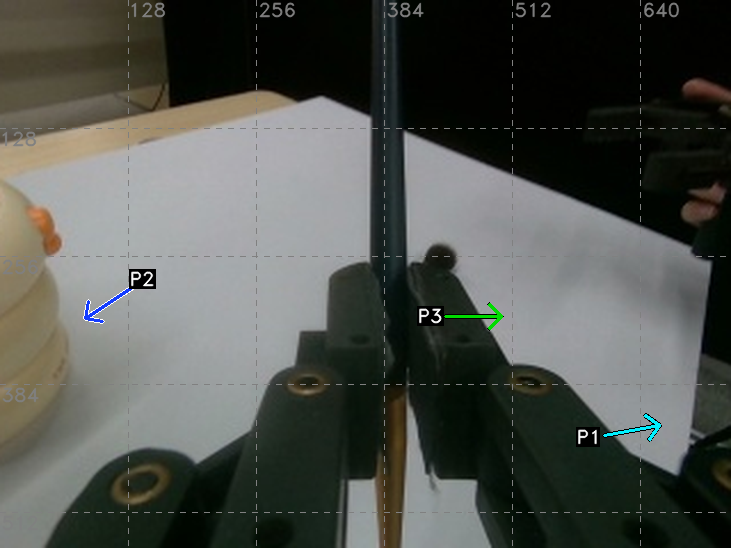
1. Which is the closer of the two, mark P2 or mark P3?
Mark P2.
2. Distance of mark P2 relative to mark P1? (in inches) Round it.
Approximately 14 in.
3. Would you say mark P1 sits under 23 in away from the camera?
Yes.
